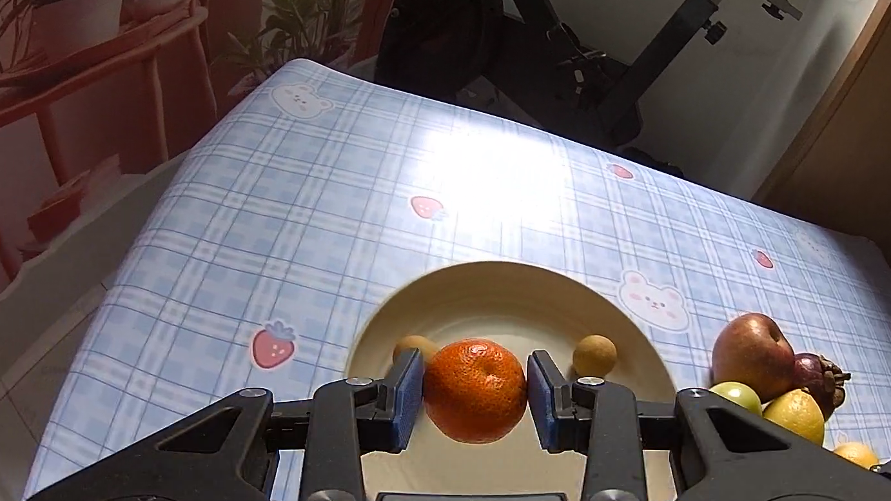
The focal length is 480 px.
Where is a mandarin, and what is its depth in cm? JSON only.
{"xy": [473, 387], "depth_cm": 13.4}
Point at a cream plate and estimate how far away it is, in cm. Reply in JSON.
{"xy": [516, 305], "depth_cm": 30.1}
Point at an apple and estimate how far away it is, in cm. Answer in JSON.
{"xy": [752, 351], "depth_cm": 27.7}
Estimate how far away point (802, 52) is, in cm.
78.4
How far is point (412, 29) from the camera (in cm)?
110.7
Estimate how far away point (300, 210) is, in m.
0.322
